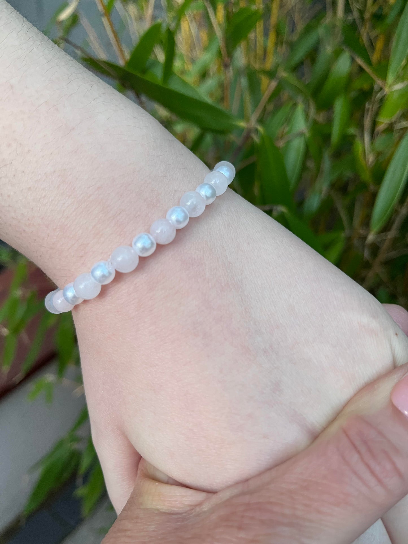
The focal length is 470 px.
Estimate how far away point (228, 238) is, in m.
0.15
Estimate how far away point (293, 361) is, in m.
0.14
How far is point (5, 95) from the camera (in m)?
0.14
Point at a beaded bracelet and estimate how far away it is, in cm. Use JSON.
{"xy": [142, 242], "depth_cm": 13.8}
